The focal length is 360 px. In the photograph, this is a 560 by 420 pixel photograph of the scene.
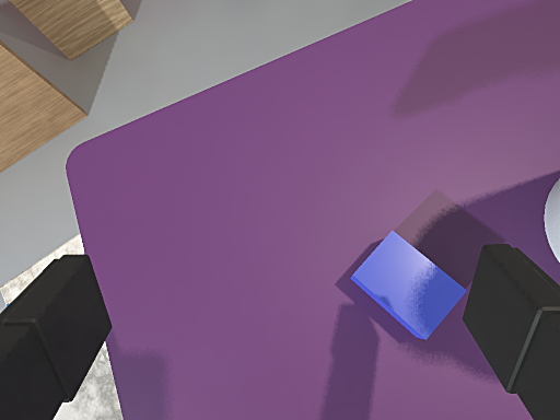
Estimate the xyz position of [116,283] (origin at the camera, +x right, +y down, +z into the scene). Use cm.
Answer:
(-8.3, 3.7, 18.4)

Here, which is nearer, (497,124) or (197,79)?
(497,124)

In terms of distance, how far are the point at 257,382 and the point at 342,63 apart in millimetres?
169

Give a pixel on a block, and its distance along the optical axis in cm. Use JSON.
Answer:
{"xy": [408, 286], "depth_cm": 15.0}

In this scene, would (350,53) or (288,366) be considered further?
(350,53)

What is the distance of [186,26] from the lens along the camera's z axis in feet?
4.658

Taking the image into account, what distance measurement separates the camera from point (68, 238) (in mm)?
1238

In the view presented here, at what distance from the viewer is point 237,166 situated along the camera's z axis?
193 millimetres

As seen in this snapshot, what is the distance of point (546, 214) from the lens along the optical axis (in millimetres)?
165

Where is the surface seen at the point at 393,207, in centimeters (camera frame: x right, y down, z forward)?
(5.5, -0.1, 17.7)

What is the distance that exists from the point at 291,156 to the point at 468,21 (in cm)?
12.3

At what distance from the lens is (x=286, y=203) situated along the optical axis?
0.184 metres

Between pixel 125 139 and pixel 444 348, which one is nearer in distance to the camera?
pixel 444 348

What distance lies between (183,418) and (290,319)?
0.064 metres

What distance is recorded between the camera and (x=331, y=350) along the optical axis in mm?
163

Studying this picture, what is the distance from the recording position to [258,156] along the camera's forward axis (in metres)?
0.193

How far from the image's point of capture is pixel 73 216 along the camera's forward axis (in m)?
1.259

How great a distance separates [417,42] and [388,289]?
137 millimetres
